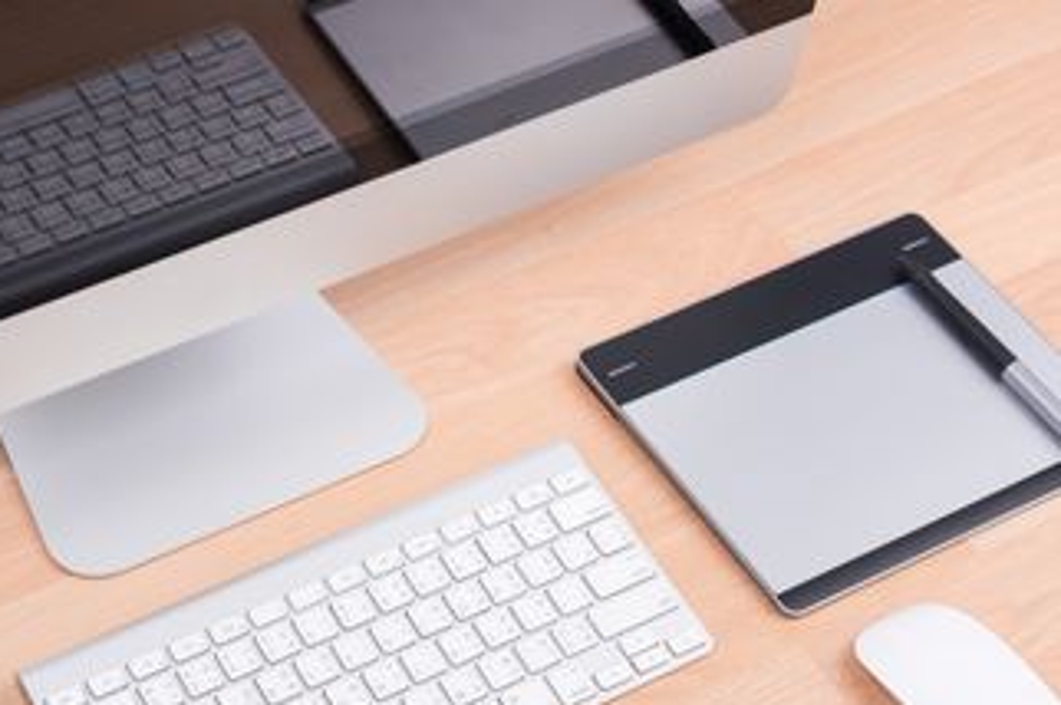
<question>I'm curious how long the monitor stand is.</question>
<answer>~0.18 m</answer>
<question>If you stretched a string from the silver keyboard @ (357, 670) straight to the silver monitor bezel @ (133, 314), how long would it be?</question>
<answer>~0.18 m</answer>
